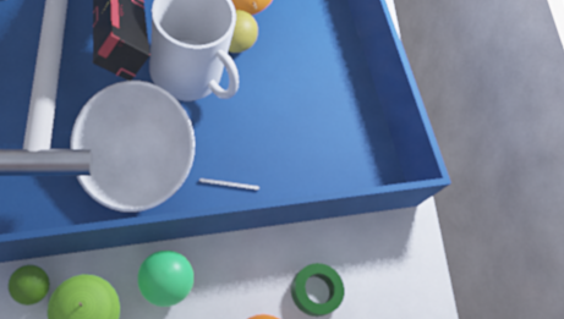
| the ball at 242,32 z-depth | 66.6 cm. |
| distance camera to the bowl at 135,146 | 60.0 cm. |
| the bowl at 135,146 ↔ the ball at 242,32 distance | 19.1 cm. |
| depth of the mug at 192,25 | 66.6 cm. |
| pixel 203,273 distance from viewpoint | 58.5 cm. |
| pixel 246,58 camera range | 70.7 cm. |
